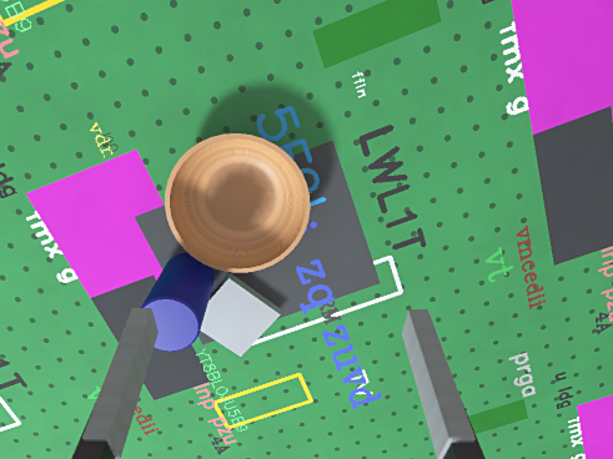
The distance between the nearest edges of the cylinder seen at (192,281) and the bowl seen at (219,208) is 0.8 centimeters.
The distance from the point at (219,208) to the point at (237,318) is 8.4 centimeters.
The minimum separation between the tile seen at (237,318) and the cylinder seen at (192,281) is 0.3 centimeters.
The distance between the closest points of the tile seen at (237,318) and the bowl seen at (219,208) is 1.9 centimeters.
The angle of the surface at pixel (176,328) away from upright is 90 degrees.
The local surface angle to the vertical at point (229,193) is 90 degrees.
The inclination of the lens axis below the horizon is 70 degrees.
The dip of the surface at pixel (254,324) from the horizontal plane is 0 degrees.
